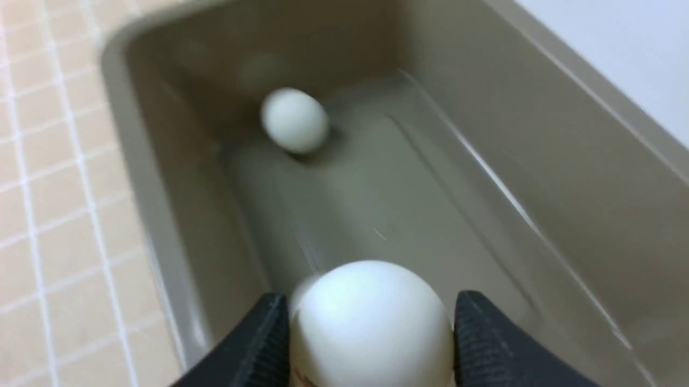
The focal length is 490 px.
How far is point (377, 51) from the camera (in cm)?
37.9
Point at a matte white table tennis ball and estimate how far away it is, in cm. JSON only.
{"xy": [369, 328], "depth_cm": 10.0}
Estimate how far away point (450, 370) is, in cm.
10.9
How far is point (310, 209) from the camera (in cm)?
31.2
